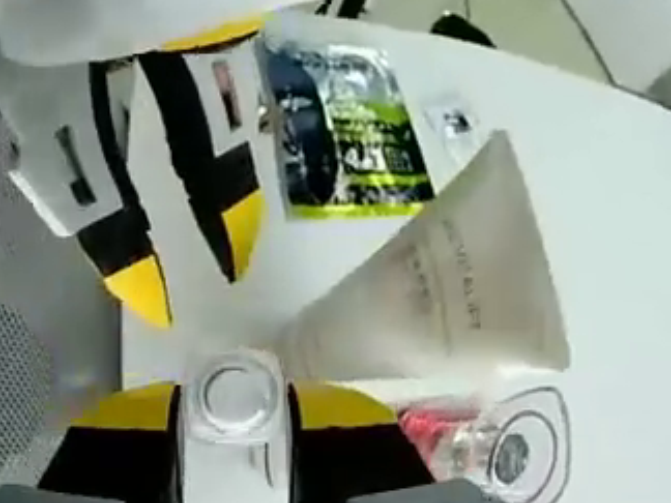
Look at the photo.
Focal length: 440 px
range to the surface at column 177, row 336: 0.234 m
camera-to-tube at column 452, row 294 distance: 0.121 m
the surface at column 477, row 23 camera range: 1.801 m
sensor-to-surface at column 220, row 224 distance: 0.165 m
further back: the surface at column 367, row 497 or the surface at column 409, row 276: The surface at column 409, row 276
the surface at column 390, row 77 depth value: 0.361 m
